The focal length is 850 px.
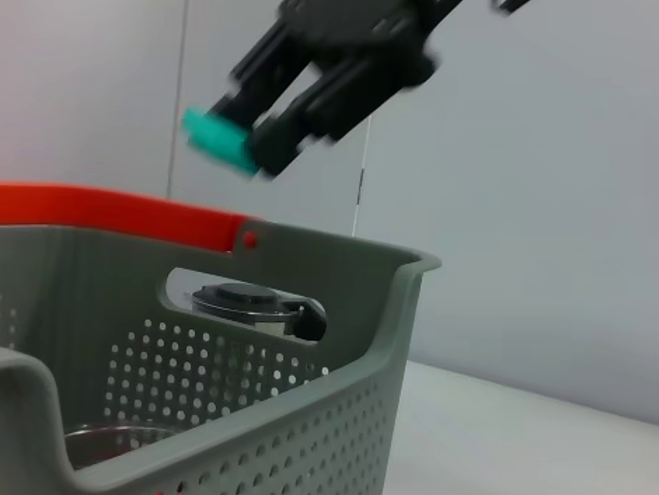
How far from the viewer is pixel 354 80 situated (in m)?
0.43

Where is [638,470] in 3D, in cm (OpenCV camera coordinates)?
(25.6, 18.5, 71.2)

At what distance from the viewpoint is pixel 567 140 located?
0.89 metres

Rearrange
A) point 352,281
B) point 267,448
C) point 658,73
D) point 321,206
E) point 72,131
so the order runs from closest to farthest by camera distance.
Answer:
point 267,448
point 352,281
point 72,131
point 658,73
point 321,206

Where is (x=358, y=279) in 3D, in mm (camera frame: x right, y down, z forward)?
(15, 17, 448)

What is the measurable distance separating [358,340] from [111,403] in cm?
17.0

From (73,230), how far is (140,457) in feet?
1.03

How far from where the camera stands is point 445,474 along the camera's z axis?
64.4 centimetres

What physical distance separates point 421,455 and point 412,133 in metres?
0.42

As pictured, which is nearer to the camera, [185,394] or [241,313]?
[185,394]

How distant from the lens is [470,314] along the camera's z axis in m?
0.95

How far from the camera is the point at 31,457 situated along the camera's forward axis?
0.18 meters

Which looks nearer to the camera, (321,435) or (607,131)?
(321,435)

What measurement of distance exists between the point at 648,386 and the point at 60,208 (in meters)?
0.62

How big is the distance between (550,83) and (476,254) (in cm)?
19.4

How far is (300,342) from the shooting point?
0.47 meters

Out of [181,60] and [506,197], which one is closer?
[181,60]

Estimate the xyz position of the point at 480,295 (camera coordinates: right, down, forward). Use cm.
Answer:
(16.6, 5.3, 94.3)

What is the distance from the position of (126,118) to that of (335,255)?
0.771ft

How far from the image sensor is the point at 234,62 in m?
0.72

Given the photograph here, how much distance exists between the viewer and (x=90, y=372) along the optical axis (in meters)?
0.52

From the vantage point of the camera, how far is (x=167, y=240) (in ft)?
1.66

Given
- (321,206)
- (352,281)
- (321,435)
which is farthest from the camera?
(321,206)
